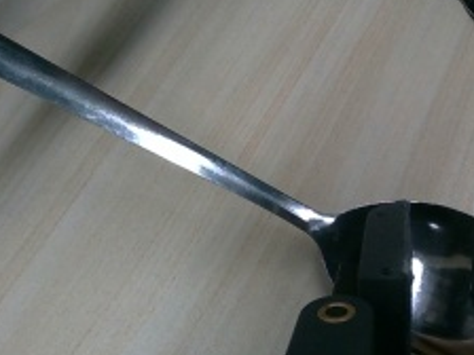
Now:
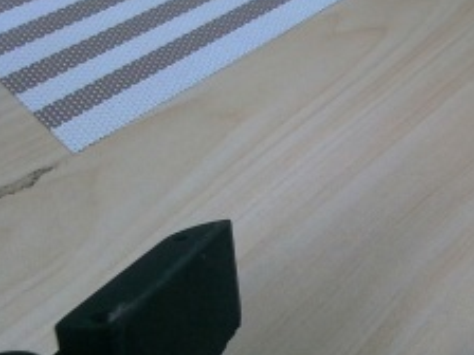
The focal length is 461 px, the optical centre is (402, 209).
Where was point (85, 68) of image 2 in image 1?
out of view
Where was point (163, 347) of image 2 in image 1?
on the gripper
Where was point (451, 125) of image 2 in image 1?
[110, 203]
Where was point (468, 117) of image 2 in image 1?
[135, 178]
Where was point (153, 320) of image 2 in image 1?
on the gripper
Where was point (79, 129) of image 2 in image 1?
out of view
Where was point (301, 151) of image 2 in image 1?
out of view
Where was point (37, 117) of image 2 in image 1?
out of view
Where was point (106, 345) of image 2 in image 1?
on the gripper
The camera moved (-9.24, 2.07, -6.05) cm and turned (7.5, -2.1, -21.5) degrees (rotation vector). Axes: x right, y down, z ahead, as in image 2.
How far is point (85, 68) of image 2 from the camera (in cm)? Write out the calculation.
Match in image 1: out of view, so can't triangulate
Depth ~ 18.0 cm
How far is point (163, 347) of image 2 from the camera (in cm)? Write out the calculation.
Match in image 1: it moves with the camera, so can't triangulate
Depth ~ 7.0 cm
